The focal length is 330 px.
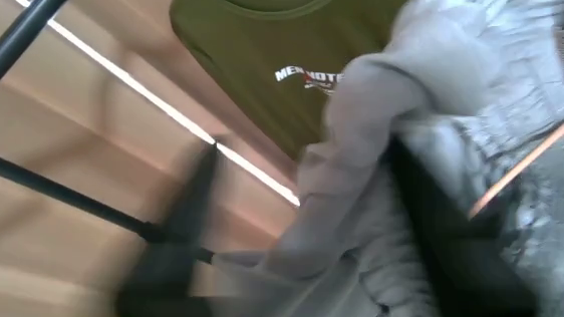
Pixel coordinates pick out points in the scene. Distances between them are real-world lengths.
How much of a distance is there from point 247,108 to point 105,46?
281 mm

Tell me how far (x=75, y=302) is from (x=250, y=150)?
46.1cm

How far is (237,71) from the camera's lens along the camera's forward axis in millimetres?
573

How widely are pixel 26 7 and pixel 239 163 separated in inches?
17.93

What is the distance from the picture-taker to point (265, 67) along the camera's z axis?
1.782 feet

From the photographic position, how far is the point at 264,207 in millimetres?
881

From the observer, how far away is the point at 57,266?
580 millimetres

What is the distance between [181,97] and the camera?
22.40 inches

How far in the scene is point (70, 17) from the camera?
1.386 feet

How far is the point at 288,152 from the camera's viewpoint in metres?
0.791

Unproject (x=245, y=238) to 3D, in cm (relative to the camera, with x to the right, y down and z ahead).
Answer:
(-10.6, 22.6, 92.0)

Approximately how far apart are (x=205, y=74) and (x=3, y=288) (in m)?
0.500

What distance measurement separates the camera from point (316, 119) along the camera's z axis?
63.9cm

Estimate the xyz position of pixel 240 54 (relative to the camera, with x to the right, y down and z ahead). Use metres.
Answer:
(-0.070, -0.173, 0.533)

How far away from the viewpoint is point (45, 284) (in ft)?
1.874

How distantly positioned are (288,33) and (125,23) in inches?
9.21

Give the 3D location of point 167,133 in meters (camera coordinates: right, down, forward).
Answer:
(-0.224, -0.048, 0.621)
